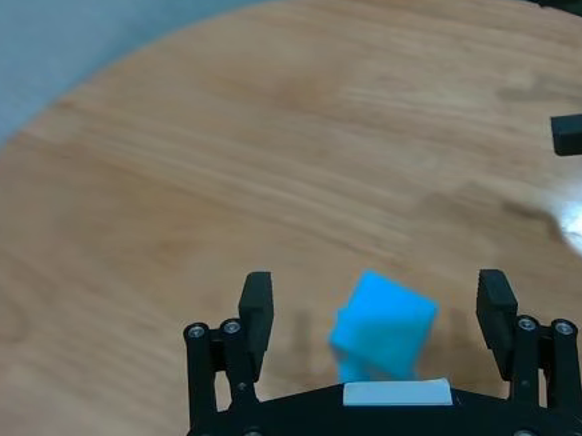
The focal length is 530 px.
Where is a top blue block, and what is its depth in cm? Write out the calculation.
Position in the image: (385, 322)
Endpoints: (335, 320), (422, 347)
Apparent span = √((422 − 335)² + (347 − 320)²) = 91 px
Physical span ≈ 3.1 cm
Depth = focal length × physical span / apparent span = 530 × 3.1 / 91 = 18.1 cm
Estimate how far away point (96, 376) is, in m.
0.267
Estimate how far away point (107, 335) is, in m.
0.279
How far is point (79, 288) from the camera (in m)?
0.295
